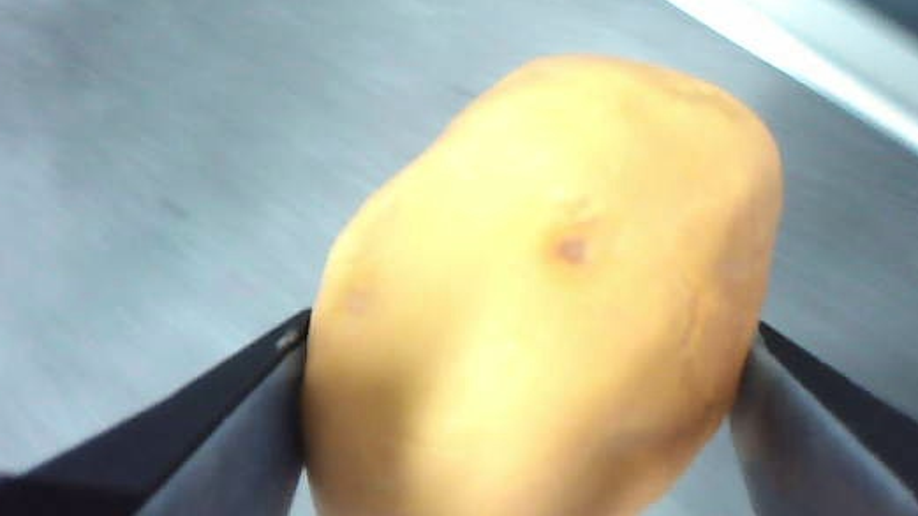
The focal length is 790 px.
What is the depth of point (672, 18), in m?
0.305
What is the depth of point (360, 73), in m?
0.313
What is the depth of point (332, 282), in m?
0.107
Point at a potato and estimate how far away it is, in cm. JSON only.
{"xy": [540, 302], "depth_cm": 8.9}
